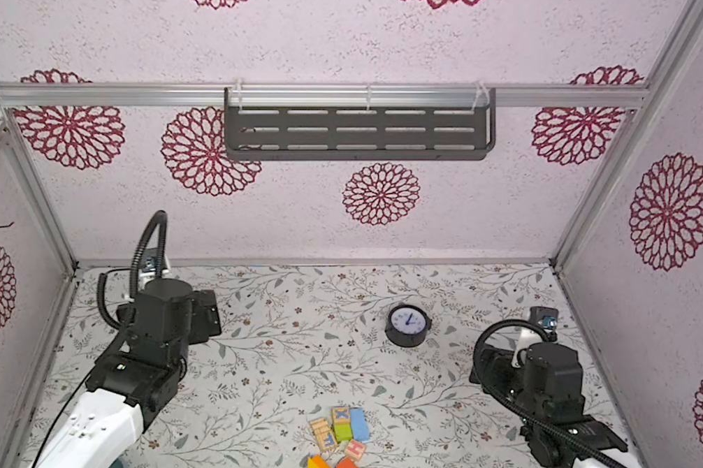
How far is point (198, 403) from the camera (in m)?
1.004
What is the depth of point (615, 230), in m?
1.088
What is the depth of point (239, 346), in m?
1.087
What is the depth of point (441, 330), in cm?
111.6
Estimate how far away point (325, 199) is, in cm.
115.5
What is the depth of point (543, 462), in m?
0.611
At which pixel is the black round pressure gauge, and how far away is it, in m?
(407, 325), 1.086 m
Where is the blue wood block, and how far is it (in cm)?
(360, 429), 95.5 cm
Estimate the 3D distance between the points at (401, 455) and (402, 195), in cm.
56.2
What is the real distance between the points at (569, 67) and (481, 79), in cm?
15.8
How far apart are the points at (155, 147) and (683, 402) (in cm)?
108.7
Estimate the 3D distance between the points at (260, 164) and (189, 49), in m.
0.261
